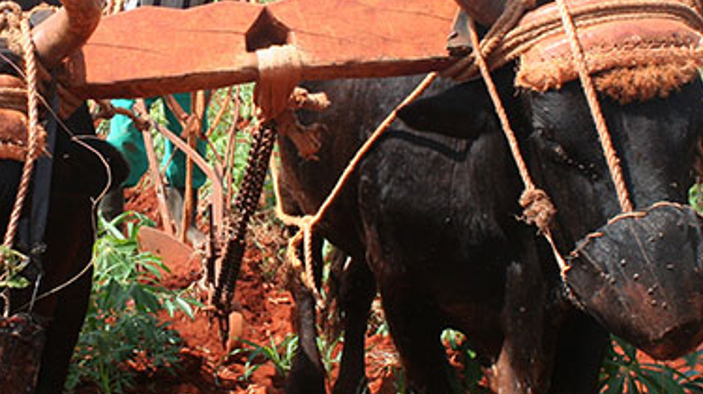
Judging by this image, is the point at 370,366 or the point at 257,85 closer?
the point at 257,85

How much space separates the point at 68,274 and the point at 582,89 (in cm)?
141

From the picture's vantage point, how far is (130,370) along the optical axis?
4.50 metres

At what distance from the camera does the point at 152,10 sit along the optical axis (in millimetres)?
2918

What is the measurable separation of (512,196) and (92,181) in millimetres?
1092

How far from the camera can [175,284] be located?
5456 millimetres

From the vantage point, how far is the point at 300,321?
4584 mm

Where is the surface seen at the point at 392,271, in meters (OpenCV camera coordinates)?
(0.12, 0.21, 3.46)

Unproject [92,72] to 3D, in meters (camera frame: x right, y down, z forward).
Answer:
(-0.61, -0.30, 2.77)

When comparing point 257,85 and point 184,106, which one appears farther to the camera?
point 184,106

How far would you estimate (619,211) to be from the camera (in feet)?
8.93

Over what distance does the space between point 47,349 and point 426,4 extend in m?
1.39

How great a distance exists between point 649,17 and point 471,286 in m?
0.90

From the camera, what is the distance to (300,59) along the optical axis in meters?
2.94

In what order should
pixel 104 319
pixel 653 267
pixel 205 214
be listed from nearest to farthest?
pixel 653 267
pixel 104 319
pixel 205 214

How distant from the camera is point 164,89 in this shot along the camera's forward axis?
2.90 meters

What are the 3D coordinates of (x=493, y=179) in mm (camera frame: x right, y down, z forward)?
(364, -46, 3119)

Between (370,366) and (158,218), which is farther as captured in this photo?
(158,218)

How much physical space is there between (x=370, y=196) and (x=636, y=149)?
0.96 meters

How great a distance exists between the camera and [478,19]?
2.97 meters

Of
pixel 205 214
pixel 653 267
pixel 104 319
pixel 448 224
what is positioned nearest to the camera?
pixel 653 267

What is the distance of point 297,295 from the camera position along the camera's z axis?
15.5 feet

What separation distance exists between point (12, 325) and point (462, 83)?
4.27ft
